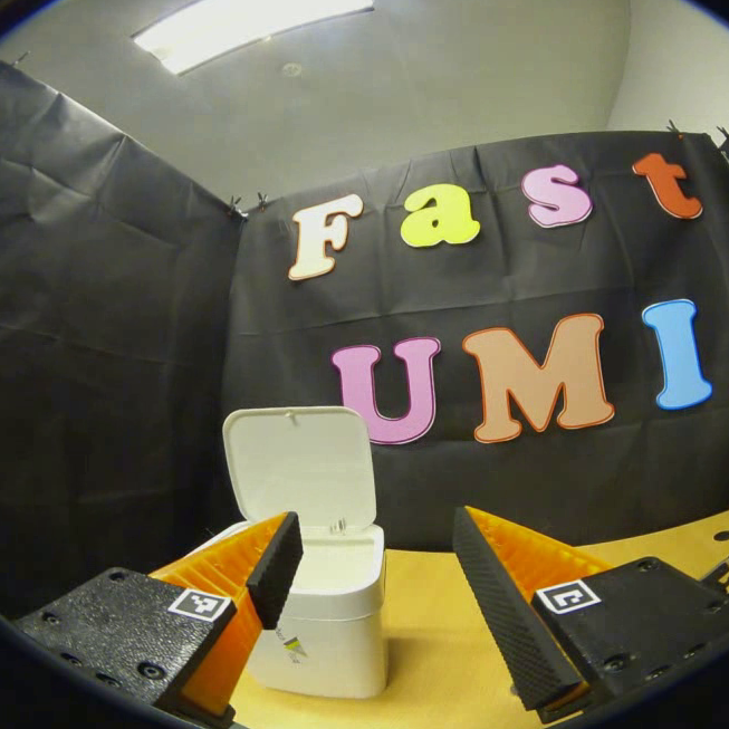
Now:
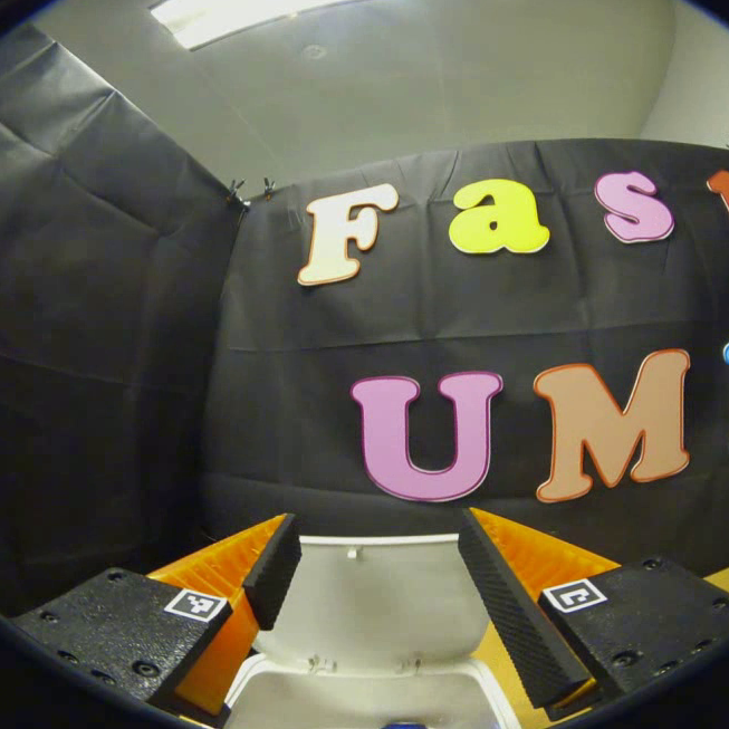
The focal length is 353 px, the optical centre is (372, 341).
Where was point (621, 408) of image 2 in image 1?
[539, 363]
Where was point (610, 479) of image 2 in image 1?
[537, 424]
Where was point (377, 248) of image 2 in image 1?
[347, 247]
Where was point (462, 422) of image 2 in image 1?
[412, 378]
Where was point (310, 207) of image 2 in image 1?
[296, 216]
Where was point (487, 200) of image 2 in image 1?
[430, 202]
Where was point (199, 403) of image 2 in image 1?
[217, 376]
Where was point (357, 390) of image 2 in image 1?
[336, 357]
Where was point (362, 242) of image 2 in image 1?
[335, 243]
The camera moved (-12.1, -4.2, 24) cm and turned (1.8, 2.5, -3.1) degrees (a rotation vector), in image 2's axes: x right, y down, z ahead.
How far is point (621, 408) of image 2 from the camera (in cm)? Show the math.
Same point in image 1: (539, 363)
Lens distortion: too large to triangulate
Depth: about 56.9 cm
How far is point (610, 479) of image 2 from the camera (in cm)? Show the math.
Same point in image 1: (537, 424)
Lens distortion: too large to triangulate
Depth: about 54.4 cm
